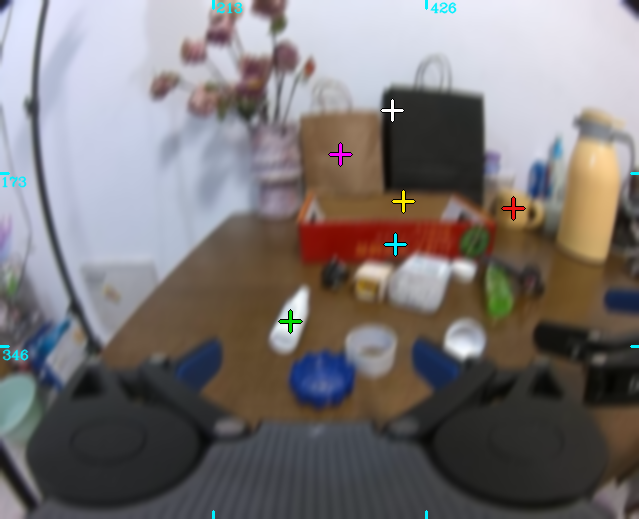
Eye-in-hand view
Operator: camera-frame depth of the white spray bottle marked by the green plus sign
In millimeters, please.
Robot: 294 millimeters.
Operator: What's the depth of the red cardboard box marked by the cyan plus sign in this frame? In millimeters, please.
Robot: 458 millimeters.
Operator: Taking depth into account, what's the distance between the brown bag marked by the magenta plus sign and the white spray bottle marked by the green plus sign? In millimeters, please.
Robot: 555 millimeters.
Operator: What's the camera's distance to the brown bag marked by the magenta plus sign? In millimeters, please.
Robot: 723 millimeters.
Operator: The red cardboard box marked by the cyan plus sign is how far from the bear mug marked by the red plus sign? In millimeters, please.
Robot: 417 millimeters.
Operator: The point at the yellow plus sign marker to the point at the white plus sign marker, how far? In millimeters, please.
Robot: 227 millimeters.
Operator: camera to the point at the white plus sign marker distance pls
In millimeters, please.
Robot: 630 millimeters.
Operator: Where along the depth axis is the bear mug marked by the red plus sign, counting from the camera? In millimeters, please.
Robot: 619 millimeters.
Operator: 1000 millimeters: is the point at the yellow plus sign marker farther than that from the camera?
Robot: No.
